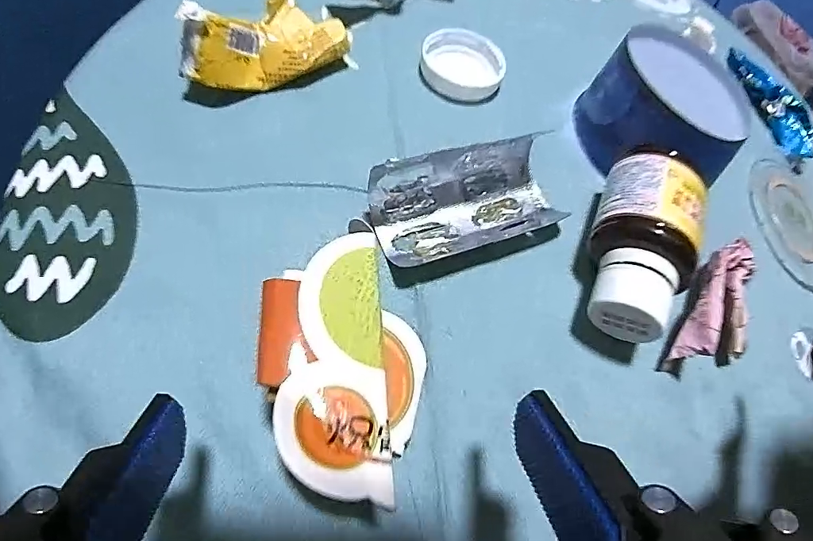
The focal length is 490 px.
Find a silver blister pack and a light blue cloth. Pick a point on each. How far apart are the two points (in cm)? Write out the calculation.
Silver blister pack: pixel (460, 201), depth ≈ 18.3 cm
Light blue cloth: pixel (225, 142), depth ≈ 19.8 cm
Gap across the image ≈ 9.9 cm
Depth gap = 19.8 - 18.3 = 1.5 cm
Distance = sqrt(gap across the image^2 + depth gap^2) = sqrt(9.9^2 + 1.5^2) = 10.0 cm
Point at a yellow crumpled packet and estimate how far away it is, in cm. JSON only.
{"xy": [257, 43], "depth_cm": 20.0}
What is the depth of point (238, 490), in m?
0.145
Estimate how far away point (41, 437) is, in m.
0.147
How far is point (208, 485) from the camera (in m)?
0.145
